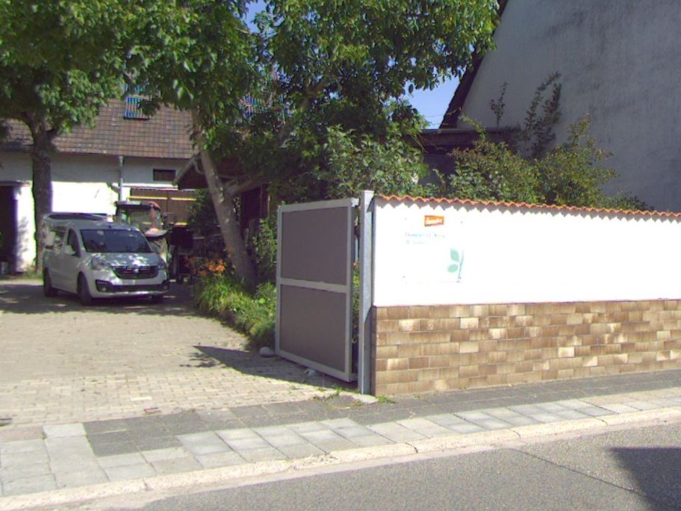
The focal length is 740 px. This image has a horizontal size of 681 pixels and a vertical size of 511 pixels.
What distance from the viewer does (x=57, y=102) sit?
75.1 ft

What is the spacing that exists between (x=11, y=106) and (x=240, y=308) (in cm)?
1789

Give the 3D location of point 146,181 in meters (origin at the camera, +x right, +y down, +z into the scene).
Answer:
(-8.24, -3.09, 32.49)

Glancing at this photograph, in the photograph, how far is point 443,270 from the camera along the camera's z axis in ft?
25.0

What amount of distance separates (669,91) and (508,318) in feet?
21.7

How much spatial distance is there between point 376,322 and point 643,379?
3233 mm

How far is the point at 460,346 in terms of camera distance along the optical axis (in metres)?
7.64

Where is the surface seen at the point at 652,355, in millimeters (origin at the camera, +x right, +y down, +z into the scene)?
(3928, 1207, 8940)

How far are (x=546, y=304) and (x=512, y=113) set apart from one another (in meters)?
9.28

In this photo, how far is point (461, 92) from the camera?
18.6 m

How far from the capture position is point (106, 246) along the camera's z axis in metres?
16.3

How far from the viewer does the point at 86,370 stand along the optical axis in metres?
8.10

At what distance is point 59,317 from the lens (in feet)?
42.4

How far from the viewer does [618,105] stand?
1329 centimetres

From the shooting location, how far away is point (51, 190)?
1243 inches

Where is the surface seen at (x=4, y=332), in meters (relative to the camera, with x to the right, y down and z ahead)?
(-4.77, 1.05, 11.02)

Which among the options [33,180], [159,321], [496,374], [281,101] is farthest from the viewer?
[33,180]

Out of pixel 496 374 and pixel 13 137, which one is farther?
pixel 13 137

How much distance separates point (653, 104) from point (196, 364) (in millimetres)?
9018

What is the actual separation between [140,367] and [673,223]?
22.0 ft

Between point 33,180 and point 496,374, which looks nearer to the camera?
point 496,374

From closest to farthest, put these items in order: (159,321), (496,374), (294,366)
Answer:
(496,374) → (294,366) → (159,321)
